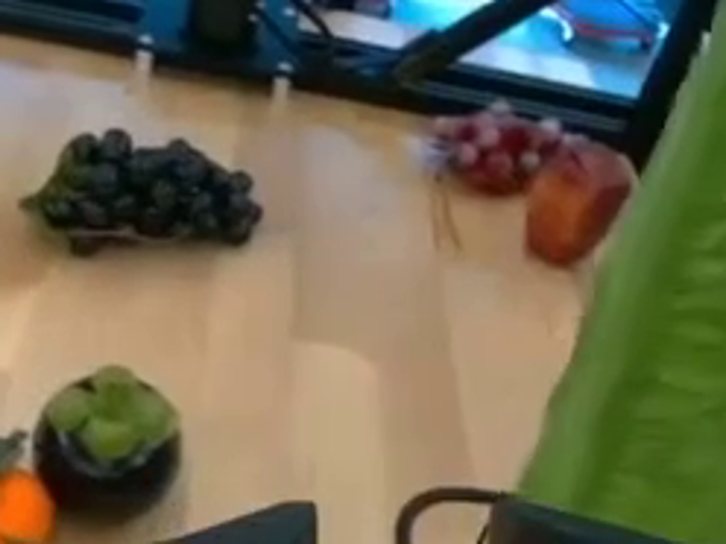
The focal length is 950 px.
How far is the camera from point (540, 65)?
88.6 cm

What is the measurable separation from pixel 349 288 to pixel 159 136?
195 millimetres

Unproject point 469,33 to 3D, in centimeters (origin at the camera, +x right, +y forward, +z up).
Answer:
(8.4, 78.5, 18.7)

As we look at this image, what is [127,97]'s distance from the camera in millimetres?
715

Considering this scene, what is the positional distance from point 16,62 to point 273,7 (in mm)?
232

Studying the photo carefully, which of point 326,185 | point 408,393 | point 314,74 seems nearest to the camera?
point 408,393

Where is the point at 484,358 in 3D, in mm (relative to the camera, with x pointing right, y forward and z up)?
(71, 564, -52)

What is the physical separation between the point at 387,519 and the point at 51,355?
19.0cm

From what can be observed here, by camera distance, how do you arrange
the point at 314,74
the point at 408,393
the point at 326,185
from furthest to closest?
the point at 314,74
the point at 326,185
the point at 408,393

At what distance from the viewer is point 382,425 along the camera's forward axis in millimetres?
496

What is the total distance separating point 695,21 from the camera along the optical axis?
31.18 inches

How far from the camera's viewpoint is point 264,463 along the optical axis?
1.491ft

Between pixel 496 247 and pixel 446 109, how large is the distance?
0.617 ft

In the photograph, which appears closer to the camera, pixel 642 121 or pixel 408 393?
pixel 408 393

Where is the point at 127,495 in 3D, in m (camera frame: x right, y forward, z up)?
(-0.097, 0.380, -0.092)

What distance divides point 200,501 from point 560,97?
0.56 m

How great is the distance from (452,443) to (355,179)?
257 millimetres

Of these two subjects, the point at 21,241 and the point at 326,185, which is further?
the point at 326,185

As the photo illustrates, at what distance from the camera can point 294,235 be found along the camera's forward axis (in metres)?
0.62

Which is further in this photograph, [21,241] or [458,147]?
[458,147]

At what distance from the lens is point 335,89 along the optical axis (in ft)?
2.61

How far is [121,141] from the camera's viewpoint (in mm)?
535

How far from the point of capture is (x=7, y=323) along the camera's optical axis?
1.601 ft
